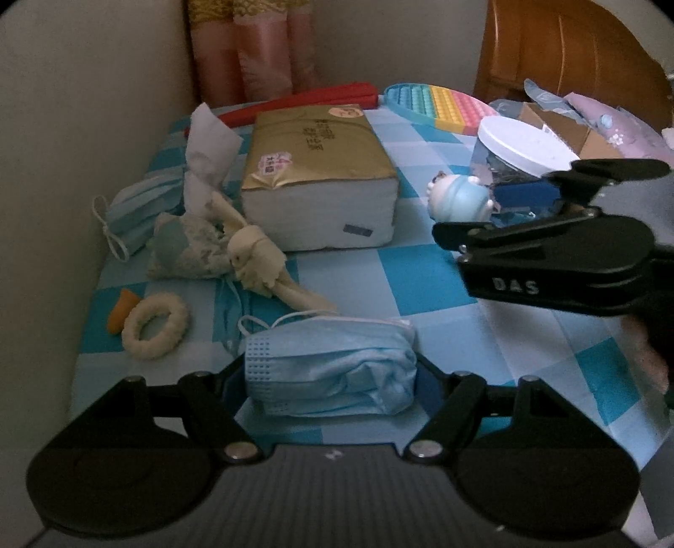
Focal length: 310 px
Quick one: depth of the point at (226, 262)?
About 18.2 cm
Camera-to-point at (506, 375) range?
About 15.8 cm
What is the Euclidean distance between the point at (405, 110) and the point at (454, 238)?
About 30.5 cm
How far does the camera sit from the point at (342, 459)?
About 5.8 cm
